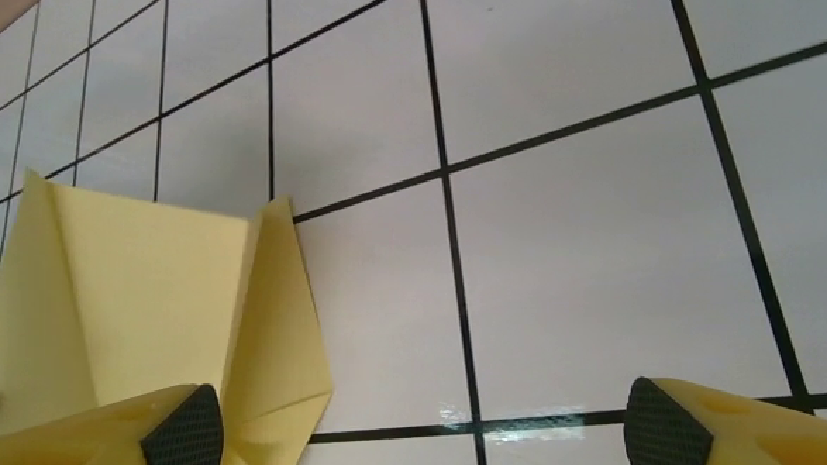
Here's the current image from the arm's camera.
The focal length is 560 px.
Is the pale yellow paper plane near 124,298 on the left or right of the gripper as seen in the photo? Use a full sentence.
To reach the pale yellow paper plane near 124,298, the hand has to go left.
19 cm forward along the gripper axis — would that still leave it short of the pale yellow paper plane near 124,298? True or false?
False.
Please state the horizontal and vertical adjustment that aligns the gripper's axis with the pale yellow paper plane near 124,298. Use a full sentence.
The sideways and vertical offset from the gripper's axis to the pale yellow paper plane near 124,298 is 10.9 cm to the left and 5.1 cm down.
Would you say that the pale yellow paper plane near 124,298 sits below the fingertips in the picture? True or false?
False.
